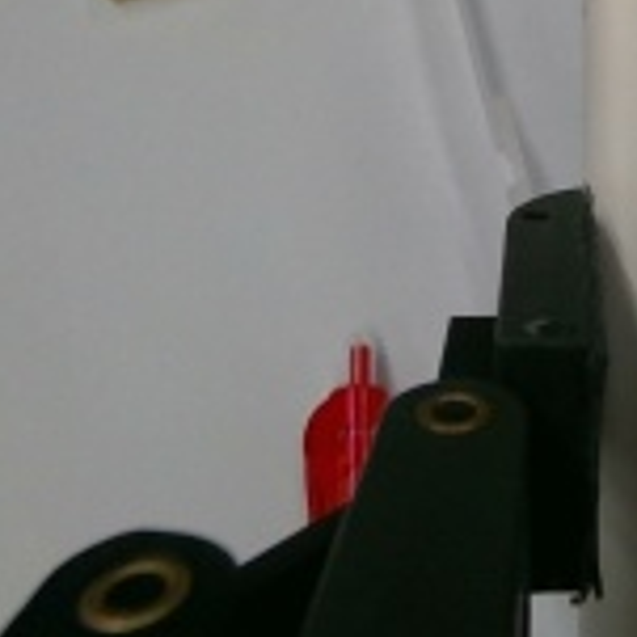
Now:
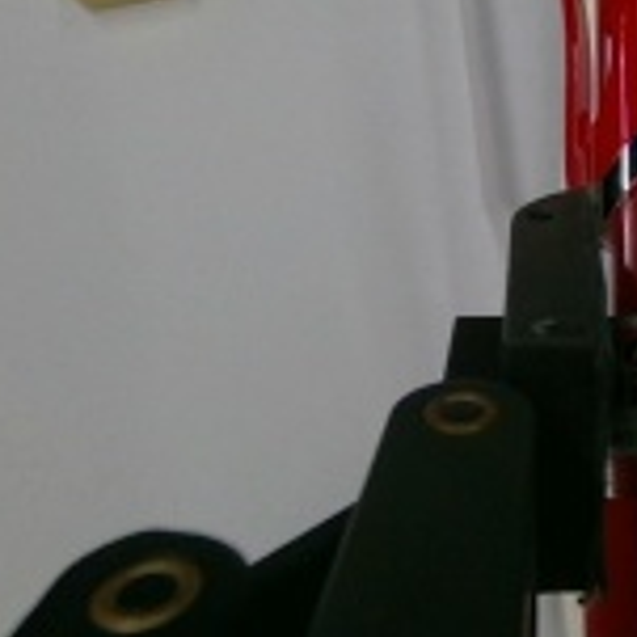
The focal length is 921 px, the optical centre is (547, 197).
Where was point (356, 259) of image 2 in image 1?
[370, 181]
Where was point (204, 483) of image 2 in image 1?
[247, 380]
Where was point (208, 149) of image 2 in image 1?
[230, 104]
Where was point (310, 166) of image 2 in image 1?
[322, 110]
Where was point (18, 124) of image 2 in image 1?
[55, 98]
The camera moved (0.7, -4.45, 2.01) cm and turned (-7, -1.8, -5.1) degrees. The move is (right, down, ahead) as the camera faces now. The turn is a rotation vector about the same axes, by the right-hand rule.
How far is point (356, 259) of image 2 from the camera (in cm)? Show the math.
Same point in image 1: (370, 181)
Lens distortion: small
With the camera's turn undone = (370, 181) rotated by (7, 1.8, 5.1) degrees = (405, 54)
Shift in y = 54 - 259 = -205 px
Pixels from centre = 54 - 197 = -143 px
Depth = (focal length · move down - pixels from centre · move ahead) / shift = (921 · (-4.45) - (-143) · 2.01) / (-205) = (-4098.45 - (-287.43)) / (-205) = -3811.02 / (-205) = 18.6 cm
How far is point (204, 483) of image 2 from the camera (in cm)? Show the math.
Same point in image 1: (247, 380)
Lens distortion: small
With the camera's turn undone = (247, 380) rotated by (7, 1.8, 5.1) degrees = (273, 239)
Shift in y = 239 - 483 = -244 px
Pixels from centre = 239 - 197 = 42 px
Depth = (focal length · move down - pixels from centre · move ahead) / shift = (921 · (-4.45) - 42 · 2.01) / (-244) = (-4098.45 - 84.42) / (-244) = -4182.87 / (-244) = 17.1 cm
